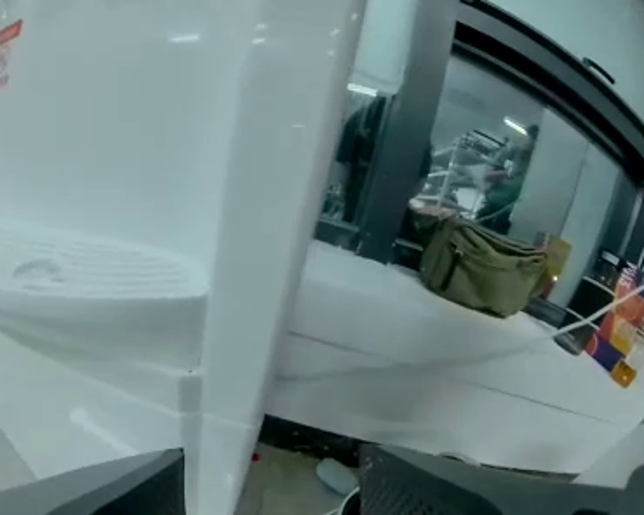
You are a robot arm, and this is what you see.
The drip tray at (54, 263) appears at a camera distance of 7.1 centimeters.
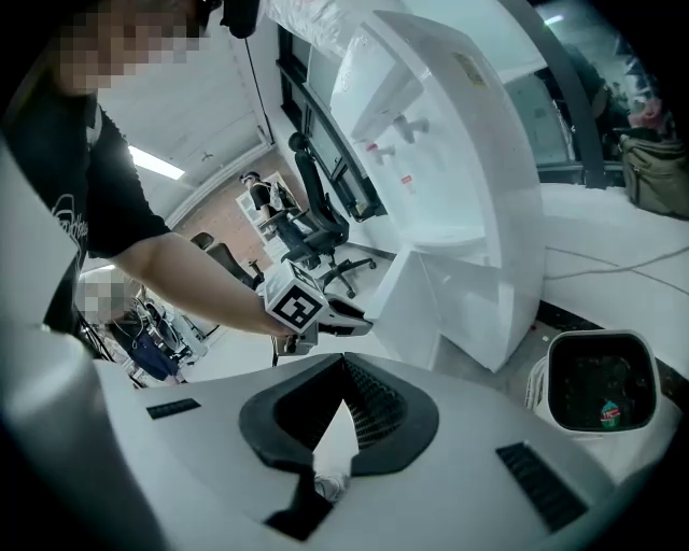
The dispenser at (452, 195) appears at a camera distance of 24.1 centimeters.
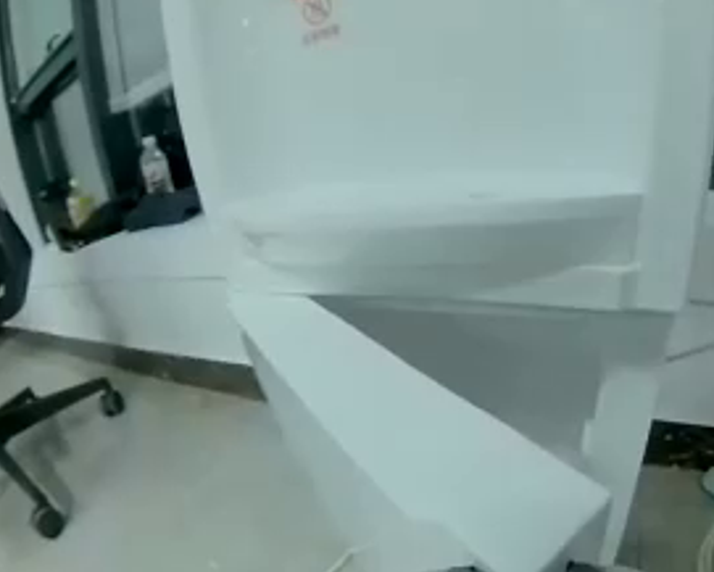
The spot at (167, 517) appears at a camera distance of 64.5 centimeters.
